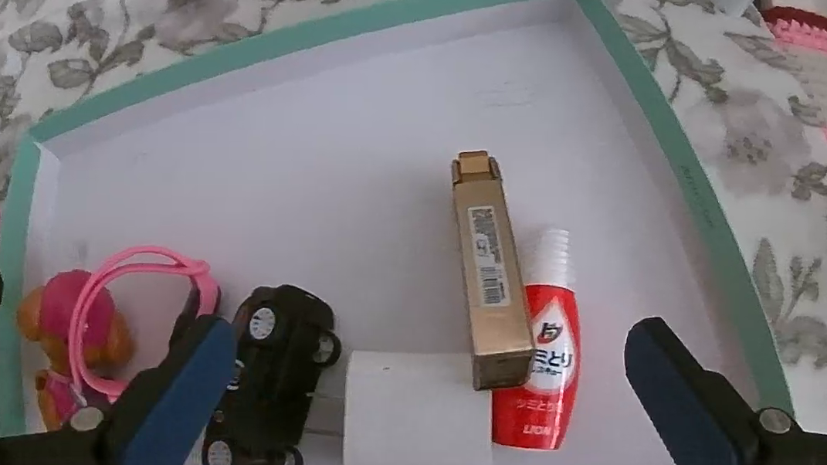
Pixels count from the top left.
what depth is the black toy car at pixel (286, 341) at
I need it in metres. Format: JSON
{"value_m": 0.13}
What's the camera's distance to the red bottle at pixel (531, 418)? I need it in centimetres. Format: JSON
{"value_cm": 12}
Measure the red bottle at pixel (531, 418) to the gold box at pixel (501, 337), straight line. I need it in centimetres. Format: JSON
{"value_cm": 3}
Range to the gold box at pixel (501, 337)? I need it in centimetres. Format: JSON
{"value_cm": 11}
